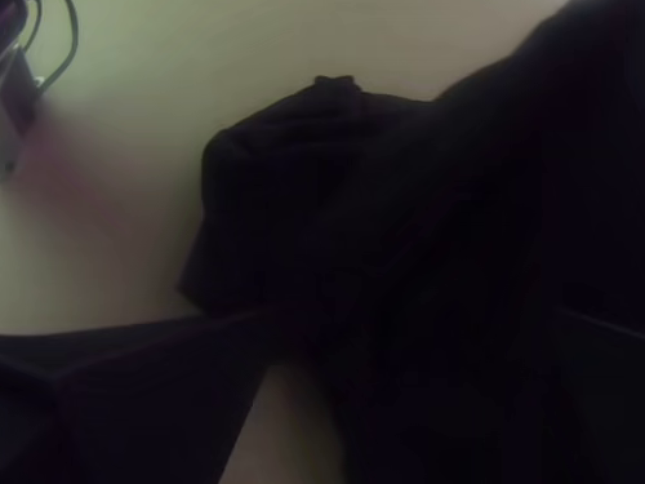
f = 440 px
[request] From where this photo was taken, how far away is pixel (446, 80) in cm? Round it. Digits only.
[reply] 34
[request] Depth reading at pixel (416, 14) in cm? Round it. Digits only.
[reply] 39
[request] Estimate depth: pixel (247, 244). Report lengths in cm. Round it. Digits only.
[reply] 21
